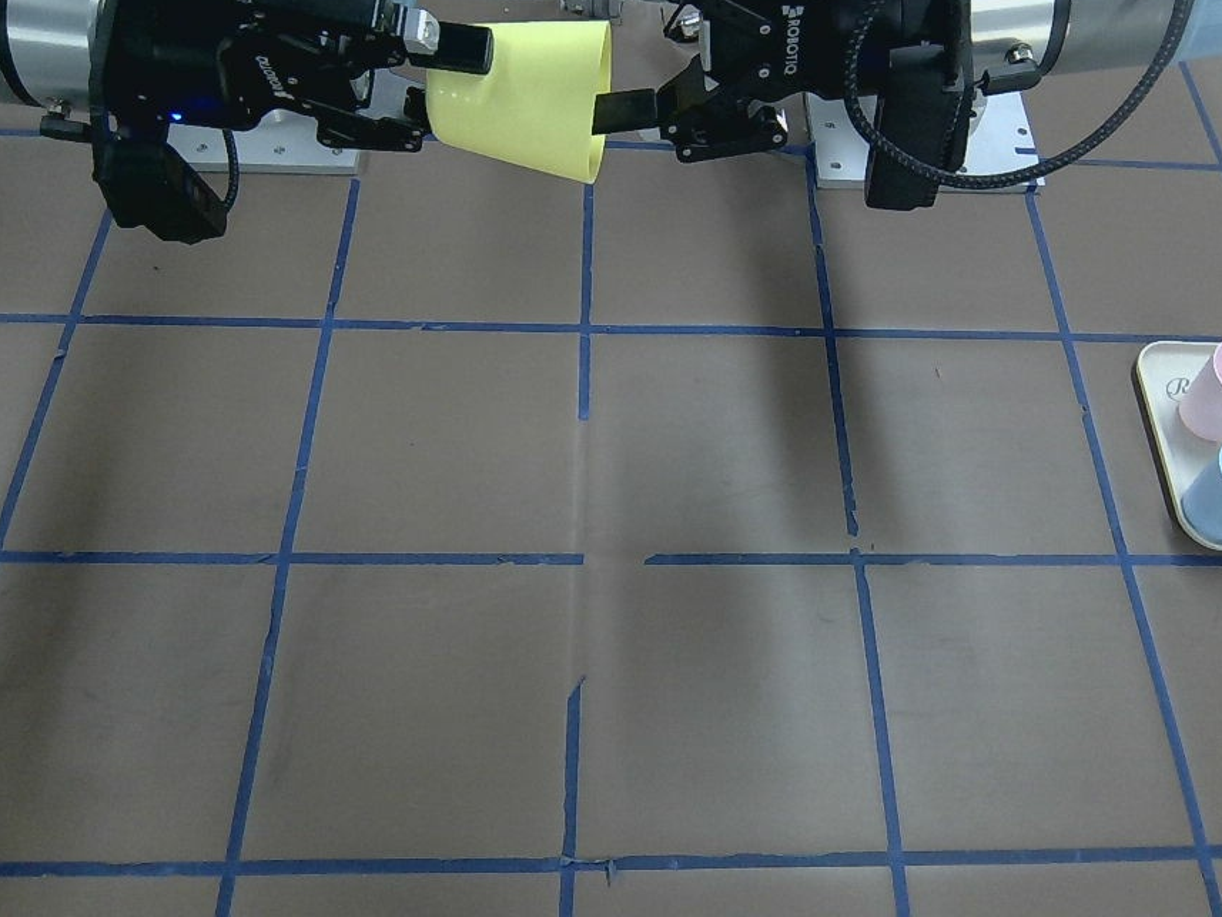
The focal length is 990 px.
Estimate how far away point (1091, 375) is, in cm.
96.8
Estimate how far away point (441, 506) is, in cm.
87.0
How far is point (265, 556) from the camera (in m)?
0.838
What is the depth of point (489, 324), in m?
0.963
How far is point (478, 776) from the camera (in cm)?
76.3
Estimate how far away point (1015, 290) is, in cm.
102.4
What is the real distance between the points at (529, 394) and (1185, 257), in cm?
70.4
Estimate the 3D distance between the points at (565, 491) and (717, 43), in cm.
49.2
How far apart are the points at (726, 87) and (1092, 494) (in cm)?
60.4
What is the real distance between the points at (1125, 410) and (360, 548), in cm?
71.7
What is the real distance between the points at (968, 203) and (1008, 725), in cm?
55.7
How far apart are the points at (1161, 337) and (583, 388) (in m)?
0.575
